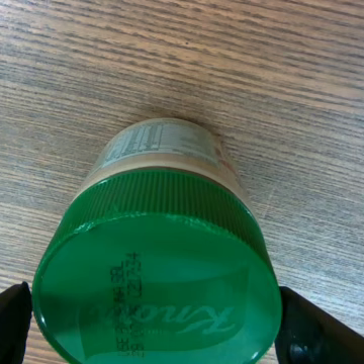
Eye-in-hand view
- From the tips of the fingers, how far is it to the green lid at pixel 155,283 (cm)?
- 2 cm away.
